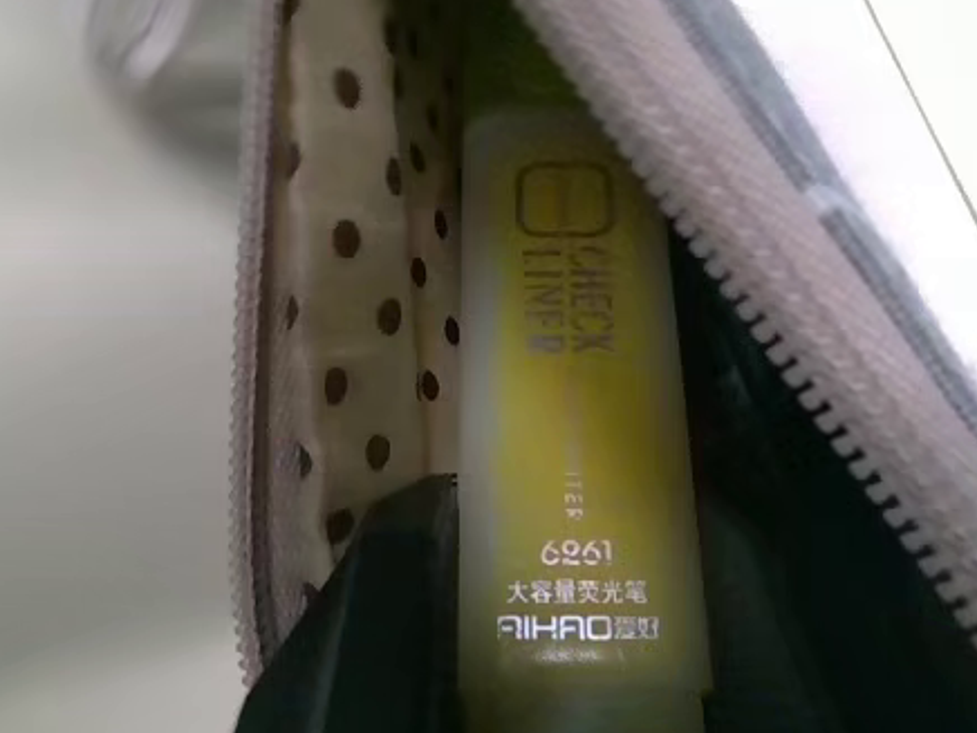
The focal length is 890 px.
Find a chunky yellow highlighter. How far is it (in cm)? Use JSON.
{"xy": [585, 666], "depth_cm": 7.8}
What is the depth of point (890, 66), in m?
0.253
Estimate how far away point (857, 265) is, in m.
0.062
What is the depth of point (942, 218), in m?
0.244
